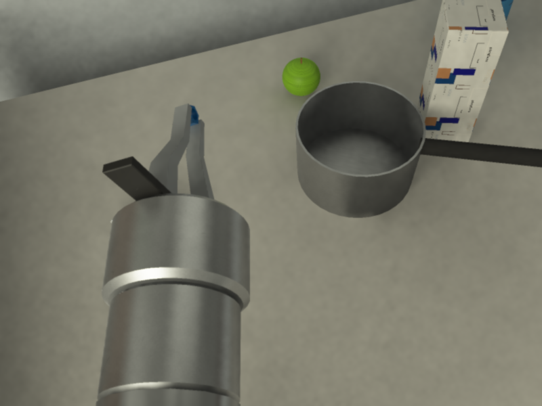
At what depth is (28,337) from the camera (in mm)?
706

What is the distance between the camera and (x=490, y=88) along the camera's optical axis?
3.027 feet

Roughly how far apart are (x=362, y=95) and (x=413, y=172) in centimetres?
13.9

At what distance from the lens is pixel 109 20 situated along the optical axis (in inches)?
41.74

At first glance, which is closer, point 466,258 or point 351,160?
point 466,258

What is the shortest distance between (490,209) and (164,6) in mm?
685

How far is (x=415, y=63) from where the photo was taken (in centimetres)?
96.4

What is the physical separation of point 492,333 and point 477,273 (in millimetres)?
80

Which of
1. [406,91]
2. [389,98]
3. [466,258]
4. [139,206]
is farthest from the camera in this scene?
[406,91]

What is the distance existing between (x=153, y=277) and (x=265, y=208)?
515mm

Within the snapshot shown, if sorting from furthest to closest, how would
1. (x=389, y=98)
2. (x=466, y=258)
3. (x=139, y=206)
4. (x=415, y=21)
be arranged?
(x=415, y=21)
(x=389, y=98)
(x=466, y=258)
(x=139, y=206)

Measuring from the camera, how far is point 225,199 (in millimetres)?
816

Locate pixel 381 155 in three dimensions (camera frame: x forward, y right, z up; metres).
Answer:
(0.847, 0.162, 0.070)

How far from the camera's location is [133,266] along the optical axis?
29.7cm

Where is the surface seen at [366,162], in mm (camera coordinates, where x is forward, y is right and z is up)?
(840, 139, 59)

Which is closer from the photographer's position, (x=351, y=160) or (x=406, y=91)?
(x=351, y=160)

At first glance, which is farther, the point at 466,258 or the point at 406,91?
the point at 406,91

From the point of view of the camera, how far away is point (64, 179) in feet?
2.781

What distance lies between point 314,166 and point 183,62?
1.231 ft

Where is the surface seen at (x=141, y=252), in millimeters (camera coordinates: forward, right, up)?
(299, -67, -26)

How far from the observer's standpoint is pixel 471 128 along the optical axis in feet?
2.685

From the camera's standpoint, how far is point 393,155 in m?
0.846
